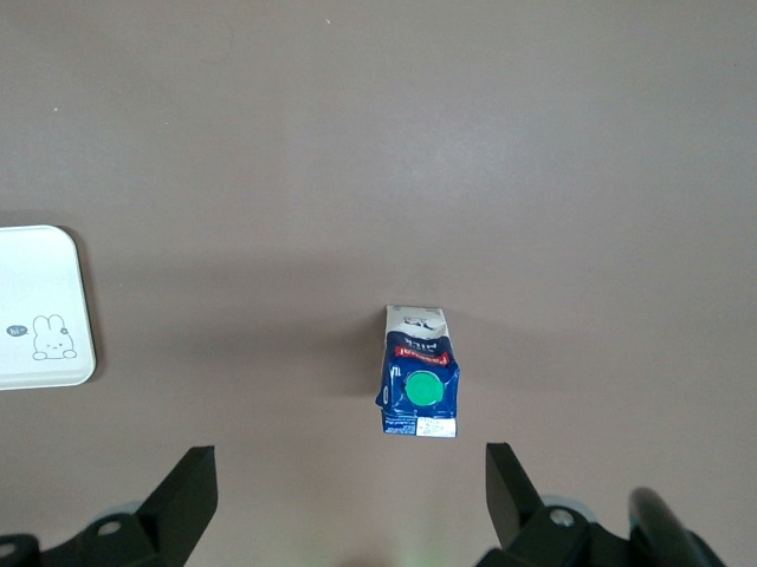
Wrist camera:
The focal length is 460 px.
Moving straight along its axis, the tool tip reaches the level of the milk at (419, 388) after 26 cm.
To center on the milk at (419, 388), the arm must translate right.
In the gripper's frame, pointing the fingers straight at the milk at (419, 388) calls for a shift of 5 cm right and 7 cm down.
